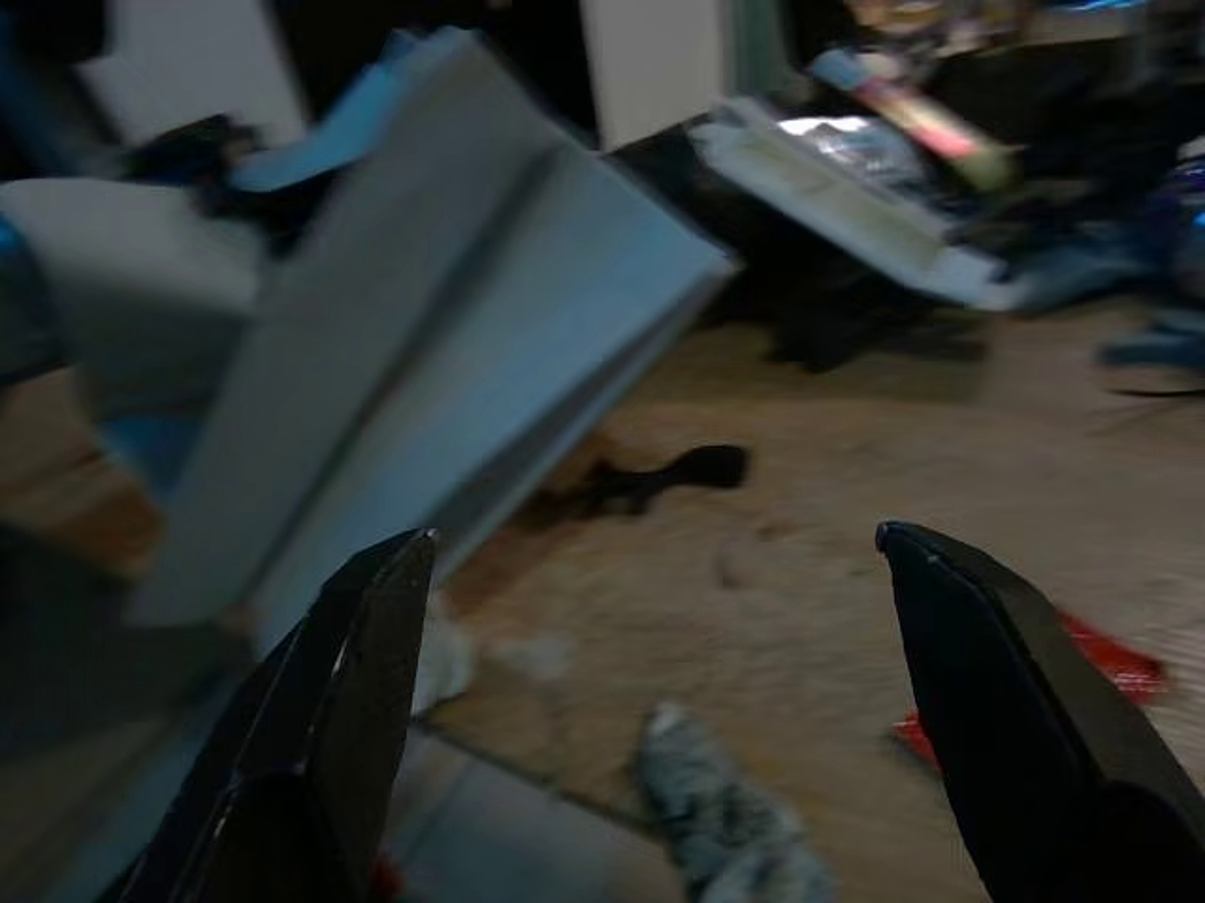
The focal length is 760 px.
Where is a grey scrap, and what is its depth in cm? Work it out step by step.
Pixel: (706, 807)
Edges: (667, 848), (765, 792)
Apparent span = sqrt((765 - 667)^2 + (848 - 792)^2) = 113 px
Physical span: about 2.9 cm
Depth = focal length * physical span / apparent span = 760 * 2.9 / 113 = 19.5 cm
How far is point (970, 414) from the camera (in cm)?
31.6
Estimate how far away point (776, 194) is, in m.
0.359
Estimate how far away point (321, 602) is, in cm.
8.9
